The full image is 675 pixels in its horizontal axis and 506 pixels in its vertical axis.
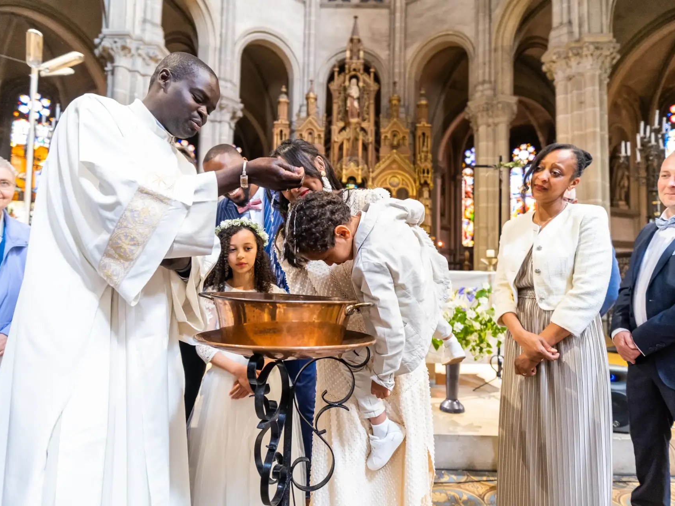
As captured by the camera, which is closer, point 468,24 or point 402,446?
point 402,446

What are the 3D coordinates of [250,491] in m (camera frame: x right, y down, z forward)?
(-0.33, 0.92, 1.70)

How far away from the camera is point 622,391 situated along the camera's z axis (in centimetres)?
287

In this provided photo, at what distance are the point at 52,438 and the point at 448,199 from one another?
18.0m

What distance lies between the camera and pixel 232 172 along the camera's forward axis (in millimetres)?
1191

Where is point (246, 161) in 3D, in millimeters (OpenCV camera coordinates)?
(-250, -255, 1220)

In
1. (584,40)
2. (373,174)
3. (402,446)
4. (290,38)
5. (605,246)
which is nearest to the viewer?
(402,446)

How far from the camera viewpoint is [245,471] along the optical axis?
1.72 m

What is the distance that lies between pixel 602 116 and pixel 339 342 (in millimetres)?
8404

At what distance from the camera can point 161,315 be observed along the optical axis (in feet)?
4.20

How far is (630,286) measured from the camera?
2.16 metres

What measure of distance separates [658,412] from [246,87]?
50.9 ft

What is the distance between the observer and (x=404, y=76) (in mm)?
12604

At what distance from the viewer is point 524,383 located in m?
1.93

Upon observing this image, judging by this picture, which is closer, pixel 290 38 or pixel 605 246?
pixel 605 246

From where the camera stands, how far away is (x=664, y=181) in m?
2.01

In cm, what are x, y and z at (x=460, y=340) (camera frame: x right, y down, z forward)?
(94, 67, 332)

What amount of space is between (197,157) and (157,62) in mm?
4221

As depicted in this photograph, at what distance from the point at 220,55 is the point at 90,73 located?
3951 mm

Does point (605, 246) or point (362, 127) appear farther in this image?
point (362, 127)

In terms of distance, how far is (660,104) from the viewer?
13.4 metres

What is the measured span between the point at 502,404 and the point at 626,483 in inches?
53.5

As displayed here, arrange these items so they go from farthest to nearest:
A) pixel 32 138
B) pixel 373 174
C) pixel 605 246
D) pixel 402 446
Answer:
pixel 373 174, pixel 32 138, pixel 605 246, pixel 402 446
